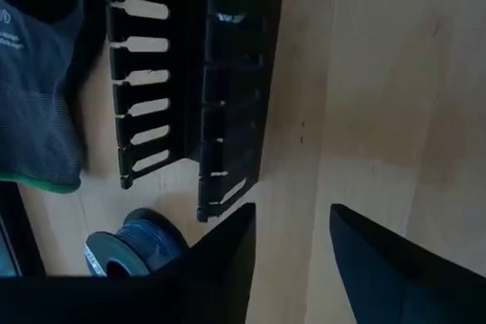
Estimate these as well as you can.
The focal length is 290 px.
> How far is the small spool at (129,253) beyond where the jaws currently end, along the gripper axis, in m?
Approximately 0.053 m.
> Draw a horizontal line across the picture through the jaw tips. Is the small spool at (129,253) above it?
No.
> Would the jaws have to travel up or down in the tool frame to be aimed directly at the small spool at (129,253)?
Move the gripper down.
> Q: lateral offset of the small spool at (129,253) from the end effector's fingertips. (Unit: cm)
Best guess: 9.8 cm left.
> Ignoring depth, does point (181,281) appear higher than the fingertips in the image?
No.
